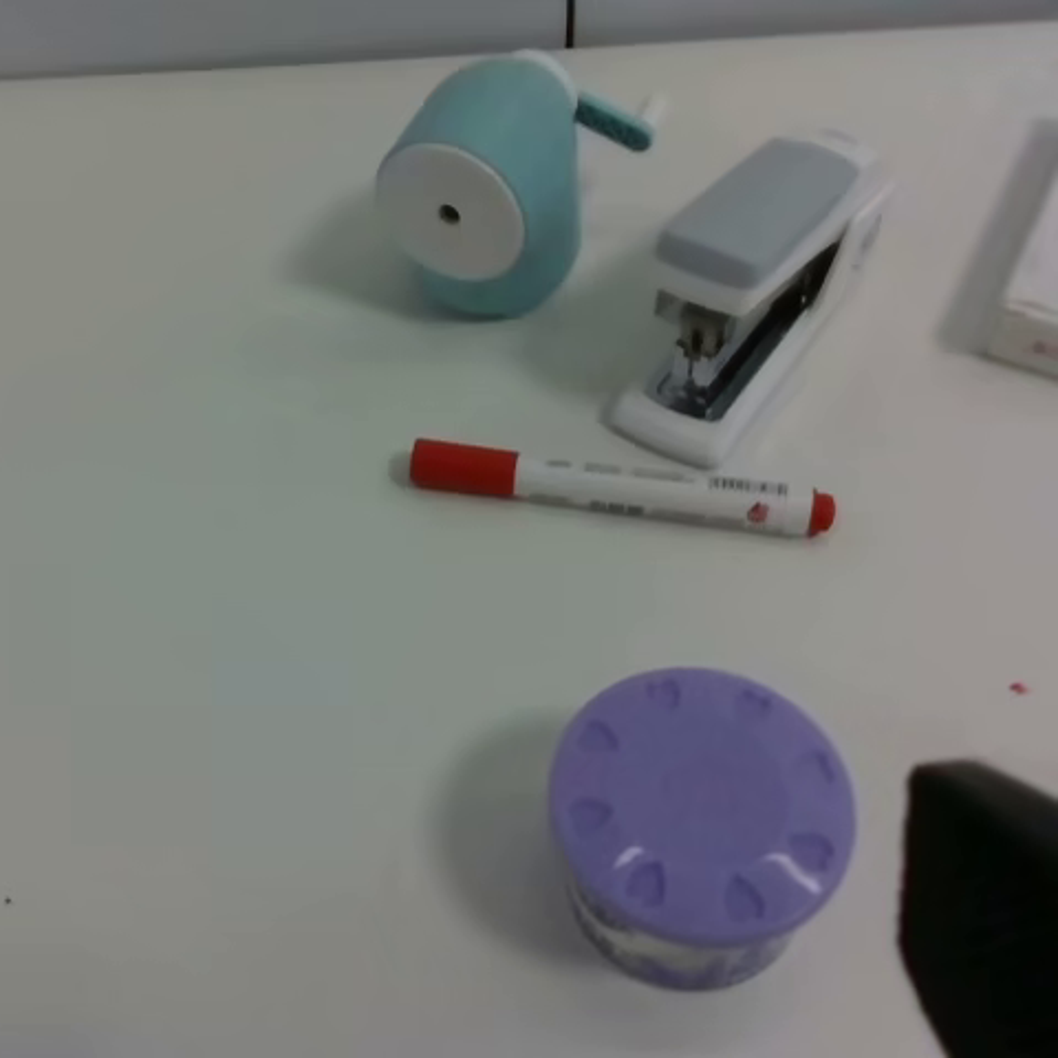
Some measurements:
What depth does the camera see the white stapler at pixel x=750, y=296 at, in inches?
Depth: 17.2 in.

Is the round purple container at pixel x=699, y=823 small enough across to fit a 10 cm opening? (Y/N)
Y

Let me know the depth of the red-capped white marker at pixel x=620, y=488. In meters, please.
I'd say 0.468 m.

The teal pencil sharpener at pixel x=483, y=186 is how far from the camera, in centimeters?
Its depth is about 47.8 cm.

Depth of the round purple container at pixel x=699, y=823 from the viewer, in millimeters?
Estimated at 341 mm.

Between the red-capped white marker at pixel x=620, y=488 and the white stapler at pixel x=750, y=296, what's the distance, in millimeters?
Looks like 77 mm.

